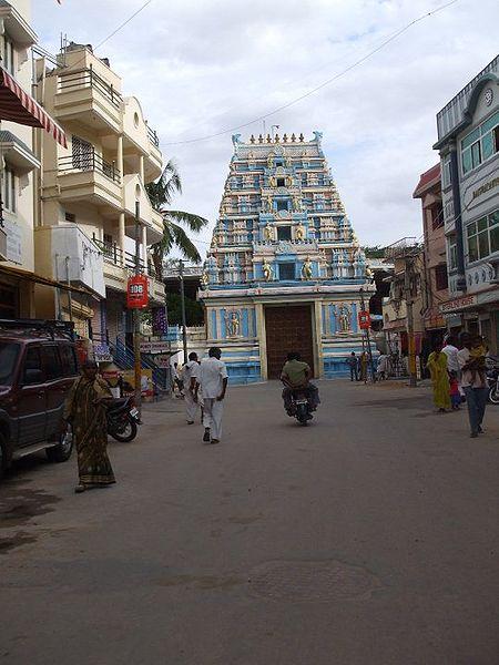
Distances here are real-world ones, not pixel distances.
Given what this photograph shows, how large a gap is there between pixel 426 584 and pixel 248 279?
41.2 m

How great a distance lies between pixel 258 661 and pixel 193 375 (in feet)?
43.8

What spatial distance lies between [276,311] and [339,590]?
136ft

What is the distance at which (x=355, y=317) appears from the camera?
4475 centimetres

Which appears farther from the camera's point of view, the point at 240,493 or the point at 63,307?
the point at 63,307

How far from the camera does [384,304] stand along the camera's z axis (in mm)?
51125

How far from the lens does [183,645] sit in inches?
140

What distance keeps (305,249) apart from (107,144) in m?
20.4

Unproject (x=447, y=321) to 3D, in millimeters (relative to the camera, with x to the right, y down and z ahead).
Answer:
(9105, -485, 31438)

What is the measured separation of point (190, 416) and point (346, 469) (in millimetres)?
8691

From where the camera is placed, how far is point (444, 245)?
112ft

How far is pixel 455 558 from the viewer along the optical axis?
489 cm

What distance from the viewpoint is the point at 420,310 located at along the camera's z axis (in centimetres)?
3969

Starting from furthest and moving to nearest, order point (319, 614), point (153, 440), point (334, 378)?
point (334, 378) > point (153, 440) > point (319, 614)

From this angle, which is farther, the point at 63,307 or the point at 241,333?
the point at 241,333

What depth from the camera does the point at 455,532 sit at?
5.56m

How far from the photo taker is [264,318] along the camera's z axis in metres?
45.2

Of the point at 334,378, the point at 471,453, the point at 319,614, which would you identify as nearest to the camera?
the point at 319,614

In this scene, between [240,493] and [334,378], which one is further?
[334,378]

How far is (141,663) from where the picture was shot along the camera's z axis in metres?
3.36

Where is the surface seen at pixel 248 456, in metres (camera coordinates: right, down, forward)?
(-0.01, 1.87, 10.32)

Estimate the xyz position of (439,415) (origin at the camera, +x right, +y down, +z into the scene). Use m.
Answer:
(4.27, 1.85, 15.34)

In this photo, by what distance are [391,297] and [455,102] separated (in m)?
20.0
